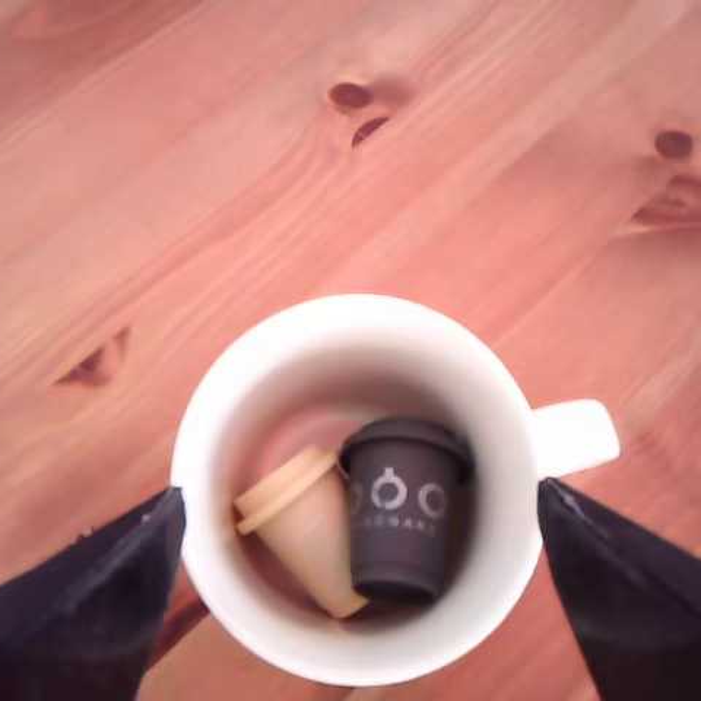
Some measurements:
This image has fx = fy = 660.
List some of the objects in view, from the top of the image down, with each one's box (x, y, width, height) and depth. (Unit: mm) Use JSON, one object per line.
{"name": "black miniature coffee cup", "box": [340, 418, 133, 185], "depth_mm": 164}
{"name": "beige miniature cone", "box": [235, 445, 132, 174], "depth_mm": 174}

